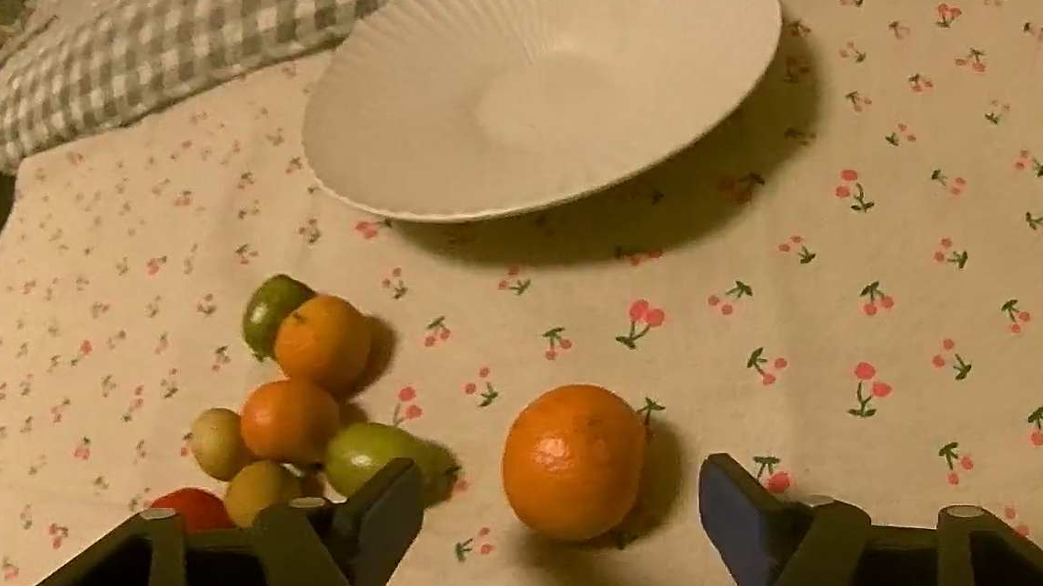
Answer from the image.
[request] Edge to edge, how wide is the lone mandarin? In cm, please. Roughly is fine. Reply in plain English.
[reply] It's about 4 cm across.
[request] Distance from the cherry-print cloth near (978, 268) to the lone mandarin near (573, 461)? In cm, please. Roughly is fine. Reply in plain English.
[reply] roughly 15 cm
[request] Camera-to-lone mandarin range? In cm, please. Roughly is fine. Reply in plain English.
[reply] It's roughly 17 cm from the lens.
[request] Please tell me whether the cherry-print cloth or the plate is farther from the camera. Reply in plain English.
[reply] The plate is the farther one.
